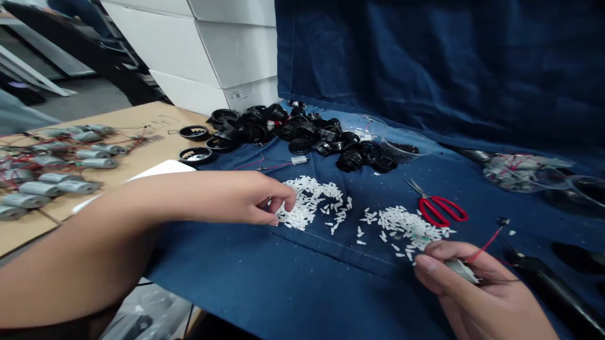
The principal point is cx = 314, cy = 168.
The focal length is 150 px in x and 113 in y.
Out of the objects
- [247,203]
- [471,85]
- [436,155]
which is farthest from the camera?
[436,155]

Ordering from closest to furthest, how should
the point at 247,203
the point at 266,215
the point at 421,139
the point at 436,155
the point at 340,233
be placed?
the point at 247,203 < the point at 266,215 < the point at 340,233 < the point at 436,155 < the point at 421,139

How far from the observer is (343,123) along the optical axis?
528 millimetres

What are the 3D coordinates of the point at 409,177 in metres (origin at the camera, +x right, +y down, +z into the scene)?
(0.238, 0.029, 0.371)

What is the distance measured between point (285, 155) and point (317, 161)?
3.29 inches

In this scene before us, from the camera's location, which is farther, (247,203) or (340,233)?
(340,233)

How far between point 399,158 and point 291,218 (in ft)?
1.091

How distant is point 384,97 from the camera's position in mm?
386

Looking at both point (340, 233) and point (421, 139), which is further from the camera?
point (421, 139)

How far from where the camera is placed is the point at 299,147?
0.368 m

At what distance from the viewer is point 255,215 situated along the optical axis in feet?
0.581

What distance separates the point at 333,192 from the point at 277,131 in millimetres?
267

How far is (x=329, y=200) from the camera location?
0.293 meters

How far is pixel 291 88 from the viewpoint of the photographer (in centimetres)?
44.0

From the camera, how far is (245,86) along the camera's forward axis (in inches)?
15.37

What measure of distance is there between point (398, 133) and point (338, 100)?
248mm

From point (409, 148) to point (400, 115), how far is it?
0.127 m

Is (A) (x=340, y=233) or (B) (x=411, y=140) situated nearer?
(A) (x=340, y=233)

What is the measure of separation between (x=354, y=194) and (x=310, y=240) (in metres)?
0.139

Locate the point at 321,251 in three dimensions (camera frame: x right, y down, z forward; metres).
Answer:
(0.011, 0.169, 0.227)

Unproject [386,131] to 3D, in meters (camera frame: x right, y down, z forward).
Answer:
(0.243, -0.165, 0.502)

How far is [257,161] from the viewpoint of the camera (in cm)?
34.2

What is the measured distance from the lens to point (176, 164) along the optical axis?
0.272 meters
